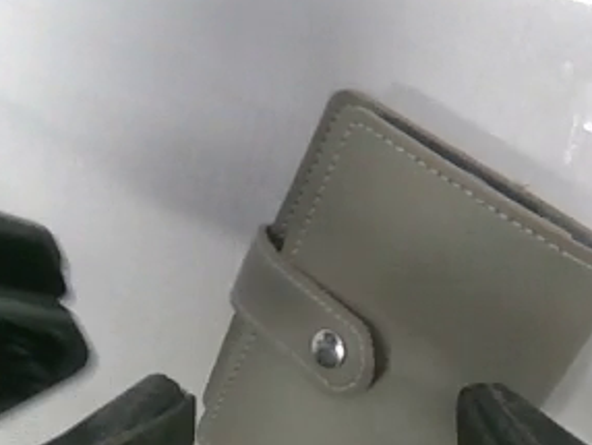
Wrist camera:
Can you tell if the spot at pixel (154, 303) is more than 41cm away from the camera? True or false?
False.
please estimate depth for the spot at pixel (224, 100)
21.8cm.
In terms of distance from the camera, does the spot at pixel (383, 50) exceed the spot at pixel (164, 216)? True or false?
False.
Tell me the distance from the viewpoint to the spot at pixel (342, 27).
19.7cm.
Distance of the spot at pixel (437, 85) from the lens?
18.6cm.
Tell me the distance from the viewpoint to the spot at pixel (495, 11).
17.7cm.
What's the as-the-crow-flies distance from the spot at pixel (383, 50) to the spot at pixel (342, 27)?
1.3cm.
